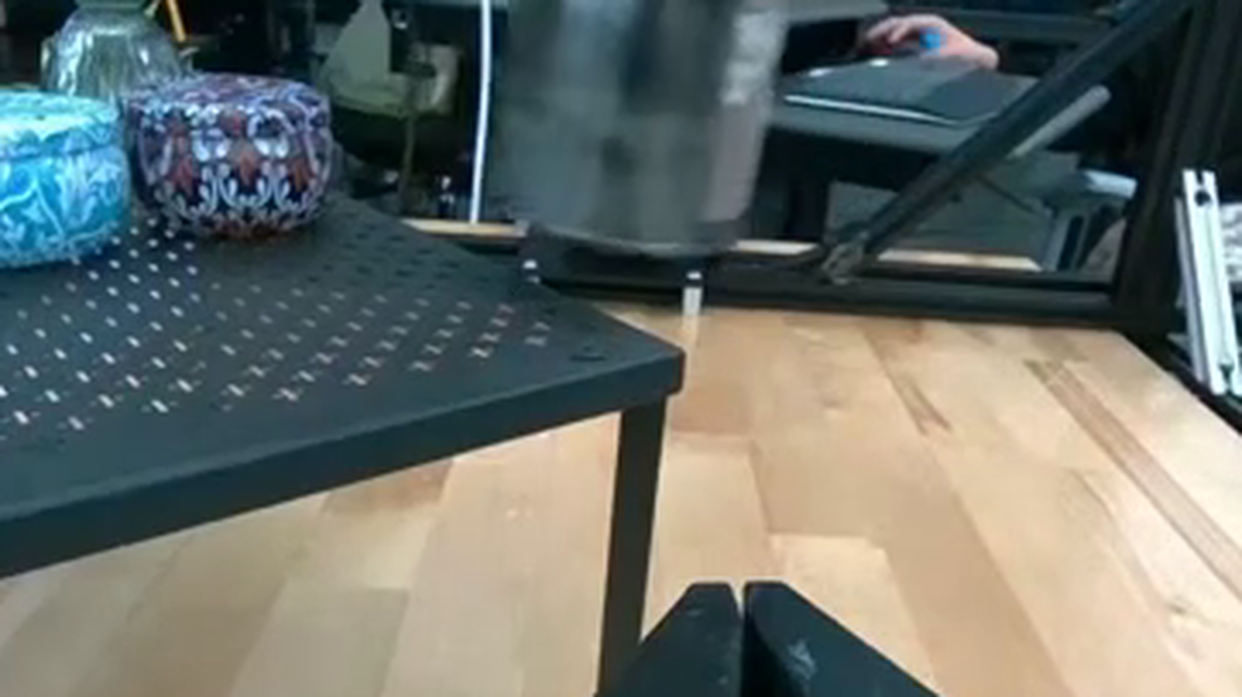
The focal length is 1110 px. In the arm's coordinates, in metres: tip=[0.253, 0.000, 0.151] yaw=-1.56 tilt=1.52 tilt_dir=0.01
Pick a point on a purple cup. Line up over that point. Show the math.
Purple cup: pixel (231, 152)
Going straight down, the gripper lands: below the image
Gap right in the image: about -0.127 m
Gap up in the image: about 0.234 m
Image right, in the arm's axes = (cos(yaw), sin(yaw)) = (cos(-1.56), sin(-1.56)) = (0.011, -1.000)
Image up, in the arm's axes = (-sin(yaw), cos(yaw)) = (1.000, 0.011)
Move = gap right * image right + gap up * image up = -0.127 * (0.011, -1.000) + 0.234 * (1.000, 0.011) = (0.233, 0.130) m
New position = tip + move = (0.253, 0.000) + (0.233, 0.130) = (0.486, 0.130) m
Length of the move = sqrt(0.233^2 + 0.130^2) = 0.267 m
Lined up already (within 0.02 m)? 0.267 >= 0.02, so no
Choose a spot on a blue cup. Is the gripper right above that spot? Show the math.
Blue cup: pixel (5, 166)
Going straight down, the gripper lands: below the image
Gap right in the image: about -0.170 m
Gap up in the image: about 0.191 m
Image right, in the arm's axes = (cos(yaw), sin(yaw)) = (cos(-1.56), sin(-1.56)) = (0.011, -1.000)
Image up, in the arm's axes = (-sin(yaw), cos(yaw)) = (1.000, 0.011)
Move = gap right * image right + gap up * image up = -0.170 * (0.011, -1.000) + 0.191 * (1.000, 0.011) = (0.189, 0.172) m
New position = tip + move = (0.253, 0.000) + (0.189, 0.172) = (0.442, 0.172) m
Length of the move = sqrt(0.189^2 + 0.172^2) = 0.256 m
Lined up (within 0.02 m)? 0.256 >= 0.02, so no
